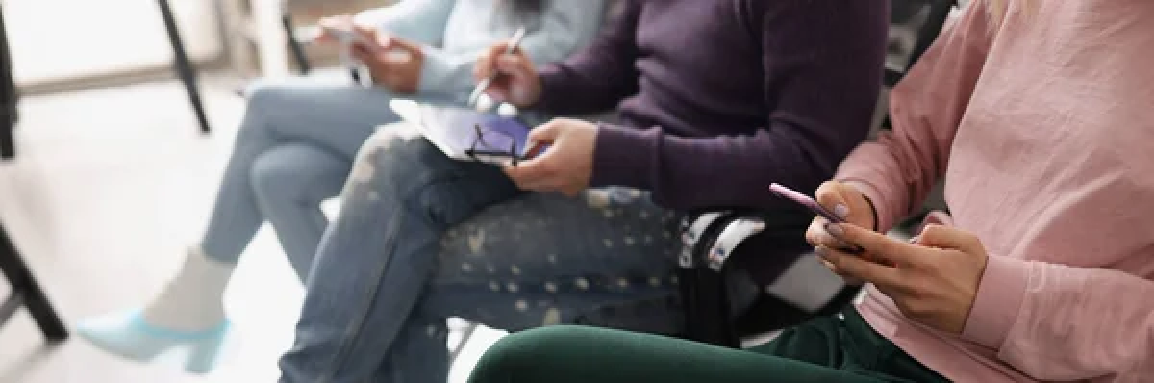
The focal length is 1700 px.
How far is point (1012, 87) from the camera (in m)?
1.909
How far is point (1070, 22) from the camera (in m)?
1.867
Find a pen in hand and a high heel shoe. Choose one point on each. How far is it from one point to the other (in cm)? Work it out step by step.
Pen in hand: pixel (495, 74), depth ≈ 244.4 cm
High heel shoe: pixel (154, 339), depth ≈ 253.4 cm
Gap across the image ≈ 64.3 cm
Depth gap = 253.4 − 244.4 = 9.0 cm
Straight-line distance = √(gap across the image² + depth gap²) = √(64.3² + 9.0²) = 64.9 cm
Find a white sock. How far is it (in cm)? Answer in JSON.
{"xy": [193, 295], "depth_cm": 253.1}
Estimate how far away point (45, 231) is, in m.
3.253
